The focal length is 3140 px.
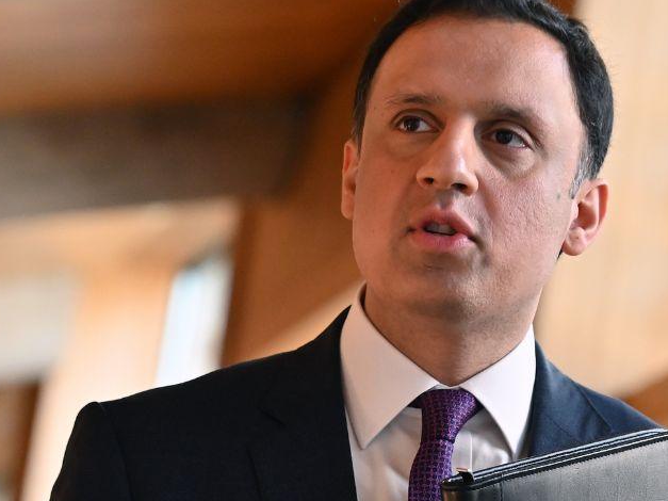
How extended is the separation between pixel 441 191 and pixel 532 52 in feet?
1.23

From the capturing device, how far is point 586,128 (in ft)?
13.0

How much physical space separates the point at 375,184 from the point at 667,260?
24.0 ft

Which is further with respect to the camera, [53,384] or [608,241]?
[53,384]

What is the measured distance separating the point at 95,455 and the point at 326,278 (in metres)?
9.98

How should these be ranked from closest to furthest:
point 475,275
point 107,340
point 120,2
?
point 475,275 → point 120,2 → point 107,340

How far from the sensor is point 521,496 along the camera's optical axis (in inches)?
116

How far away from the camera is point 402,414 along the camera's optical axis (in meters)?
3.70

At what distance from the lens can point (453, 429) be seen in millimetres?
3591

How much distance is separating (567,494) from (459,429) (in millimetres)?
603

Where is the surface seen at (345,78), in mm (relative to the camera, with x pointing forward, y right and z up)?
(13206, 49, 724)

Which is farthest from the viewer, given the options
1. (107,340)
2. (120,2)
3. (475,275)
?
(107,340)

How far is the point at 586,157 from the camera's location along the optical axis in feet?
13.0

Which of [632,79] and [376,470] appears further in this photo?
[632,79]

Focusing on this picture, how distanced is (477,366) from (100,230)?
15440 mm

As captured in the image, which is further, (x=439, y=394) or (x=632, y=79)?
(x=632, y=79)

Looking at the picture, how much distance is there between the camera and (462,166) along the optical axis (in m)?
3.50

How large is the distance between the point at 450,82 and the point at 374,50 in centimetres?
41

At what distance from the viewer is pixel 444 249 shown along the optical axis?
3487mm

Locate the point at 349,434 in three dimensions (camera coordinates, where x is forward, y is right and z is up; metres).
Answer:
(3.71, 0.02, -0.22)

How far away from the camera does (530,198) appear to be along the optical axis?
144 inches

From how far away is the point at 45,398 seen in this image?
2450 cm

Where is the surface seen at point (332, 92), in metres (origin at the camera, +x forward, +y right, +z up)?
(13.78, 0.00, 0.69)
